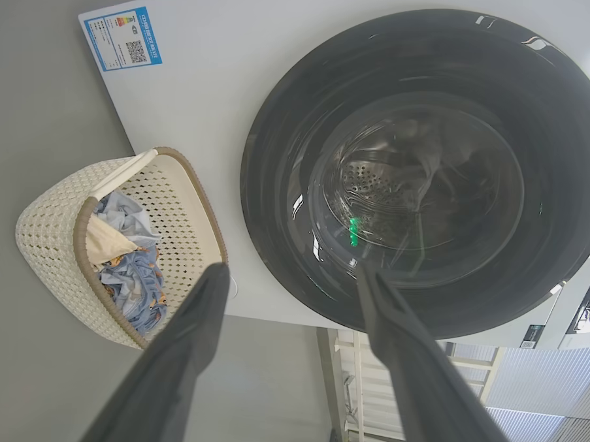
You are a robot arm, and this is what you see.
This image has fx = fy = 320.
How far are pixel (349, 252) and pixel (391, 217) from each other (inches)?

3.6

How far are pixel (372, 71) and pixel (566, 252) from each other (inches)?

13.6

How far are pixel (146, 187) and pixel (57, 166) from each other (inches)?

4.6

